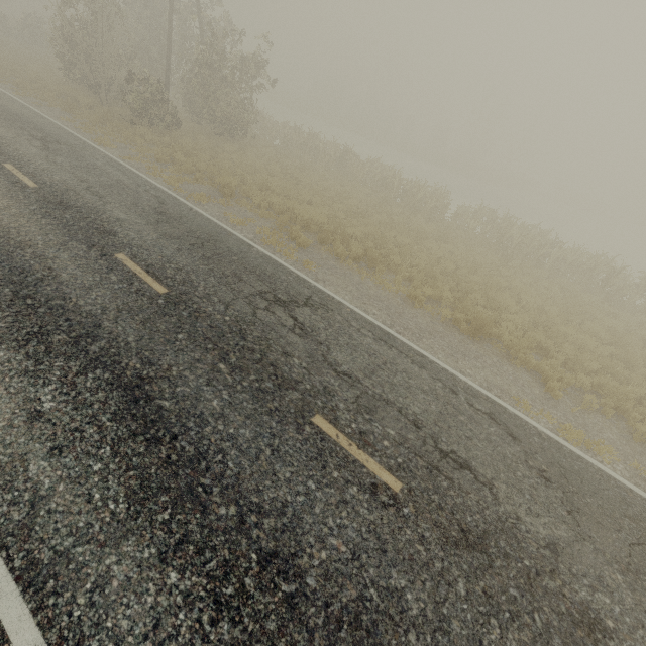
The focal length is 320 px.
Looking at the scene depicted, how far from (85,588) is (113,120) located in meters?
20.3

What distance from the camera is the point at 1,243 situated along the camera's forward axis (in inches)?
259

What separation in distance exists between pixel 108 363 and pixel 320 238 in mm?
8270

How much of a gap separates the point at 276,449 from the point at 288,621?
1846 mm

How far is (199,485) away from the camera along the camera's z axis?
4008mm

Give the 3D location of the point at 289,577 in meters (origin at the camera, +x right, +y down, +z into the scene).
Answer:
(-0.37, 2.77, 3.51)

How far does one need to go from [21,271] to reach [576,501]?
10.7 metres

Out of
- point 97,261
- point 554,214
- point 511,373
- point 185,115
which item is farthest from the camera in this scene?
point 554,214

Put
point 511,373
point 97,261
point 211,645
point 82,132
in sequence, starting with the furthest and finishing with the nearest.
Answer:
point 82,132 > point 511,373 > point 97,261 > point 211,645

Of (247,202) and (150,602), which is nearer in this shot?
(150,602)

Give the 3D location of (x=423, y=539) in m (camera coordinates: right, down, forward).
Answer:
(1.30, 2.80, 4.18)

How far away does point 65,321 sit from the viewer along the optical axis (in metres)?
5.45

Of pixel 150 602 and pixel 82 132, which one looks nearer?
pixel 150 602

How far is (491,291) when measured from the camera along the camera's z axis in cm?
1148

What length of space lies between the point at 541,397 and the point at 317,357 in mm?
5767

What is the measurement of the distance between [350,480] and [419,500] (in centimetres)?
102

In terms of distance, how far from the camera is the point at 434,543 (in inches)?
165

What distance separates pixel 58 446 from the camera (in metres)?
3.96

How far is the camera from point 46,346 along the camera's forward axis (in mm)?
4992

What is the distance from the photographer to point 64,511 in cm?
349

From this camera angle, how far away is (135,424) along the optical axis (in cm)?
440

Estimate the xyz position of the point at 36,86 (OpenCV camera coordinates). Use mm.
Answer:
(-16155, -13362, 18234)

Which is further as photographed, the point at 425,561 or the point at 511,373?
the point at 511,373
